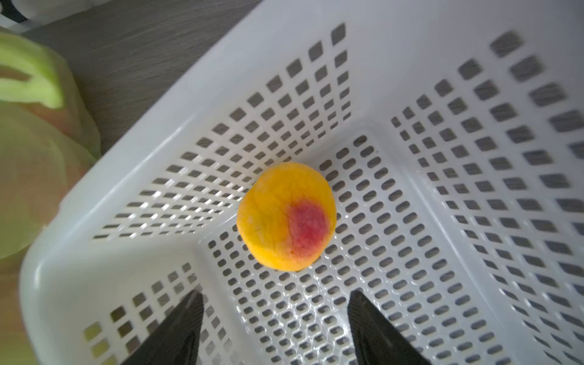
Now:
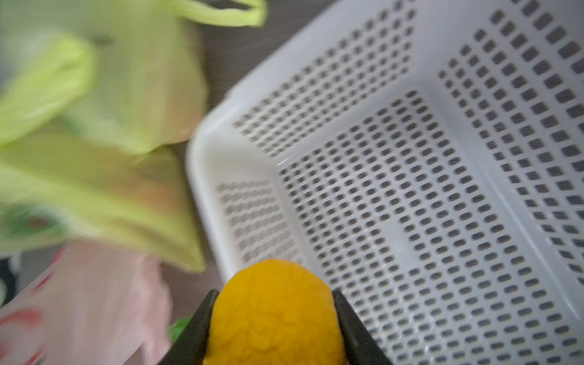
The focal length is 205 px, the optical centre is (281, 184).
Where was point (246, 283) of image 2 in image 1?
moved
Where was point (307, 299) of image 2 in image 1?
moved
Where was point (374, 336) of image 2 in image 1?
on the gripper
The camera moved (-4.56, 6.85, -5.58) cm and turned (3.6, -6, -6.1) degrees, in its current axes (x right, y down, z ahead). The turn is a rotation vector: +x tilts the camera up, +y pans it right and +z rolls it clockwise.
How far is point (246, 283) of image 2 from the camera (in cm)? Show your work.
In image 1: it moved, so can't triangulate
Estimated depth ≈ 7.7 cm
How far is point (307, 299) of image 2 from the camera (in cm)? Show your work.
In image 1: it moved, so can't triangulate
Estimated depth ≈ 7.3 cm
